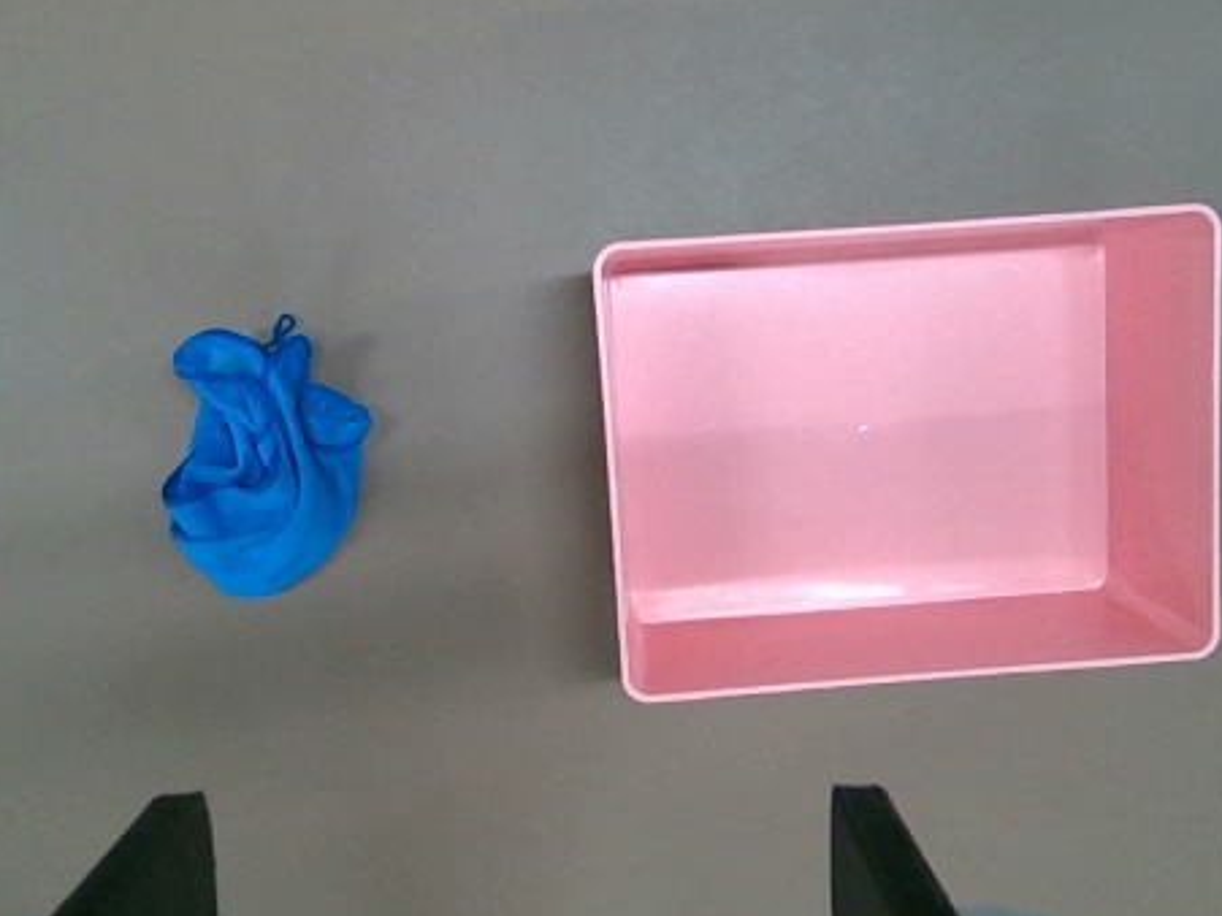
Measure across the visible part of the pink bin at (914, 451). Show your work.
Real size ≈ 33.5 cm
Edges: (610, 473), (1219, 433)
Size in the image = sqrt((1219 - 610)^2 + (473 - 433)^2) = 610 px
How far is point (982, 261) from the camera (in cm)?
62.8
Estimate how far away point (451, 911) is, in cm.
67.8
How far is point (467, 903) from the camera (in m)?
0.677
